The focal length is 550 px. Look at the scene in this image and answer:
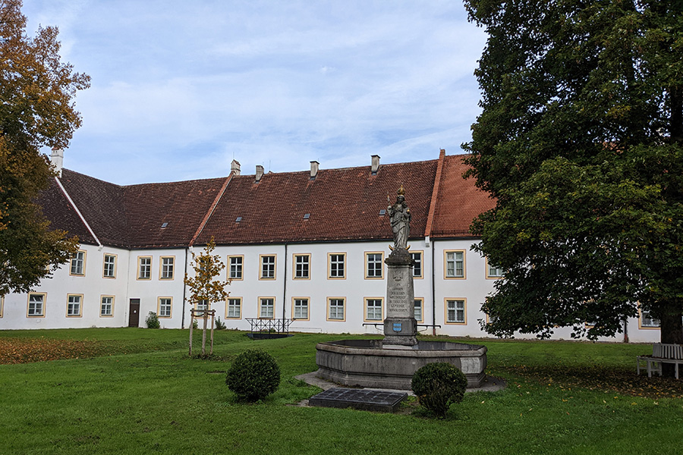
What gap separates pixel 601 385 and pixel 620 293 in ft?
7.44

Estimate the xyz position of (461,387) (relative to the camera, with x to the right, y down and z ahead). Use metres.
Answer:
(1.95, 2.59, 8.91)

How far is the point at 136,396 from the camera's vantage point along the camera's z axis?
1012 centimetres

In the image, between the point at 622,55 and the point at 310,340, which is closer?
the point at 622,55

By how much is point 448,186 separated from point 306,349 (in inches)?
616

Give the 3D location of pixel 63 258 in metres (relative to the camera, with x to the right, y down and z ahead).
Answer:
(-11.61, 1.28, 22.97)

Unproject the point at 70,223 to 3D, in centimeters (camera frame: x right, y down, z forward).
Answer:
(-1600, -25, 3244)

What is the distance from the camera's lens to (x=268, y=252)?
33.6 m

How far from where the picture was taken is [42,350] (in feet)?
60.1

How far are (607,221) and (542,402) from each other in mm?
4075

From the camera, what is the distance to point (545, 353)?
20.6 metres

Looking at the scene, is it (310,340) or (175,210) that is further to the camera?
(175,210)

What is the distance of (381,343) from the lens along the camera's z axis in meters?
15.5

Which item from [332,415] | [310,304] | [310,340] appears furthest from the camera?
[310,304]

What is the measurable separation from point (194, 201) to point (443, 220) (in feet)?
57.4

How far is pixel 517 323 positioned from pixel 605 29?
24.1ft

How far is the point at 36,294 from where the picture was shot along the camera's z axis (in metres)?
30.3

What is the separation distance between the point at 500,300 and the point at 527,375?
6.66ft

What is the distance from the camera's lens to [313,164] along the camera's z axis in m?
37.1

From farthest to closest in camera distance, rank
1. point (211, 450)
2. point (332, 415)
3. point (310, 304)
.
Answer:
1. point (310, 304)
2. point (332, 415)
3. point (211, 450)

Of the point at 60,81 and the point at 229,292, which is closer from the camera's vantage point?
the point at 60,81

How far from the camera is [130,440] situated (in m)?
7.15

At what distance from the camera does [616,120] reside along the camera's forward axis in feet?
42.7
